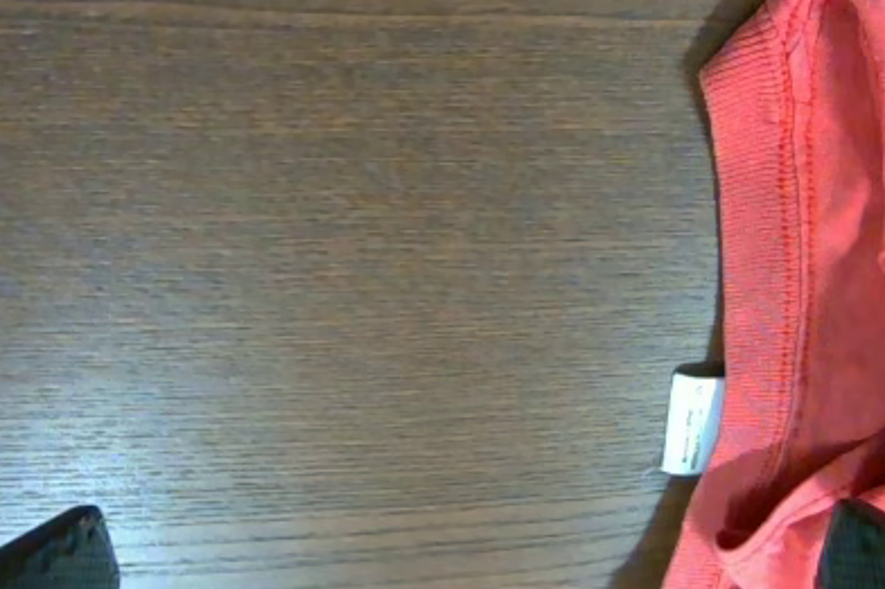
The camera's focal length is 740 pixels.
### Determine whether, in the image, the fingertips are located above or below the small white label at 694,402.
The fingertips appear below the small white label at 694,402 in the image.

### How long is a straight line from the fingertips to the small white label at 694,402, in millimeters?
Around 127 mm to the small white label at 694,402.

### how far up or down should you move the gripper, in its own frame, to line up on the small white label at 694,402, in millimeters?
The up/down offset of the small white label at 694,402 from the tool axis, in the gripper's own frame, is 48 mm down.

